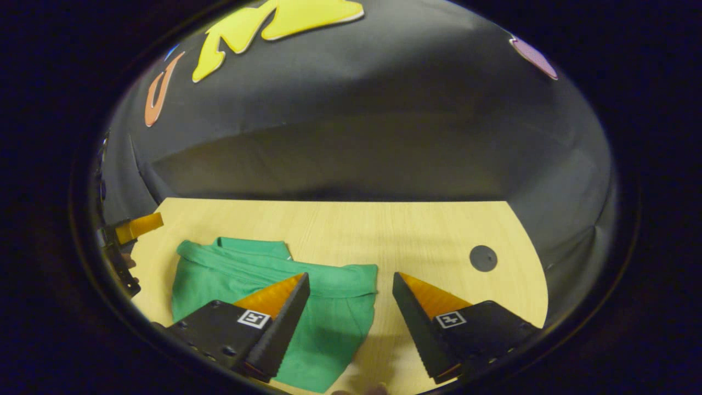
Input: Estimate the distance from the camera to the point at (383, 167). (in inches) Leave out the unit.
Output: 10.9
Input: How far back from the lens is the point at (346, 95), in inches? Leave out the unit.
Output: 7.3
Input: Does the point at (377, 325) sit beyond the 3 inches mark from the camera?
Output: yes
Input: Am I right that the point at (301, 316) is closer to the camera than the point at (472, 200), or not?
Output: yes
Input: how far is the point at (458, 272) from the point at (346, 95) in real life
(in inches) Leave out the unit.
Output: 12.4
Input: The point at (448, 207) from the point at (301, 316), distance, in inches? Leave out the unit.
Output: 12.9
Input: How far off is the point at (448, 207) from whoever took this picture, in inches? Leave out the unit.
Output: 12.4
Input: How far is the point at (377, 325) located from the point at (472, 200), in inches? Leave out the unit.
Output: 12.9
